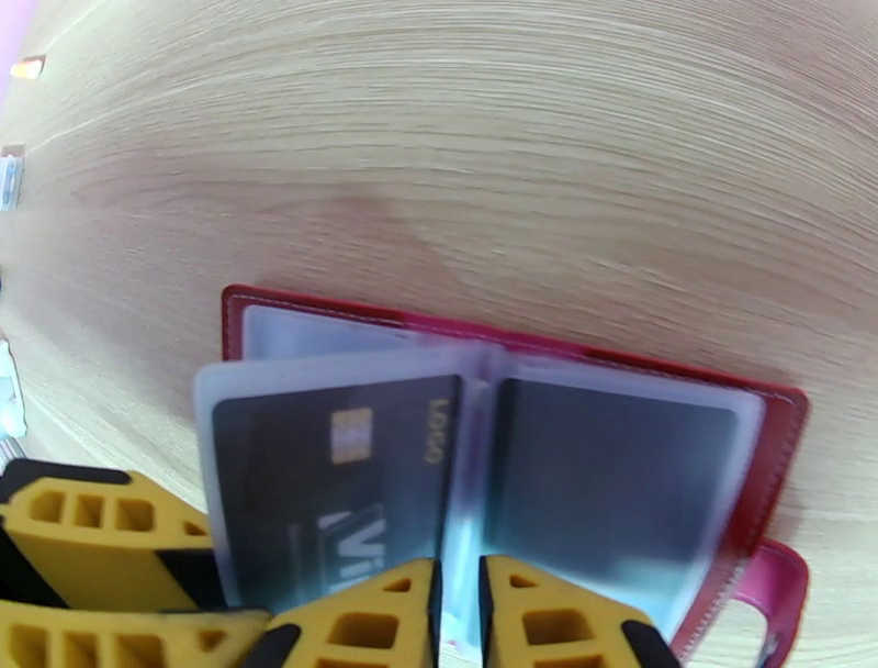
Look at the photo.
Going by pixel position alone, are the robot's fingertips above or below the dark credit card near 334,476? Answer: below
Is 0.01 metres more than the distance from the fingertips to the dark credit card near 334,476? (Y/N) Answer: N
